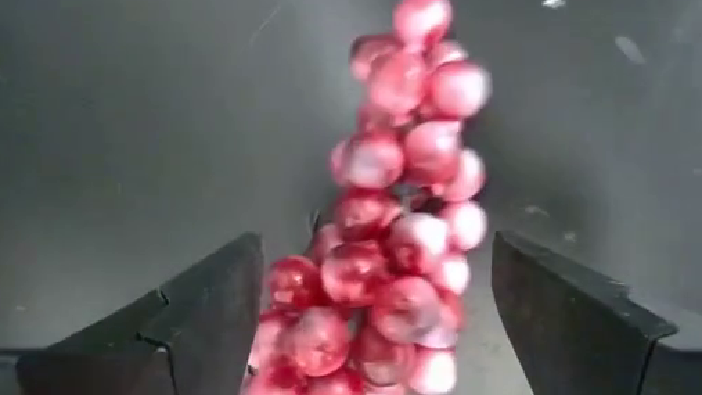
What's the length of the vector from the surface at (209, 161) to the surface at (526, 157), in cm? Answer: ~12.4 cm
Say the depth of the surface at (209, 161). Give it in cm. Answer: ~18.6 cm
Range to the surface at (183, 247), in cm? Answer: ~19.3 cm
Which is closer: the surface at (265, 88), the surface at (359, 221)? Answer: the surface at (359, 221)
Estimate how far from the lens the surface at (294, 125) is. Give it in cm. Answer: ~17.6 cm
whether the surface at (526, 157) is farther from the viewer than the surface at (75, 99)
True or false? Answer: false
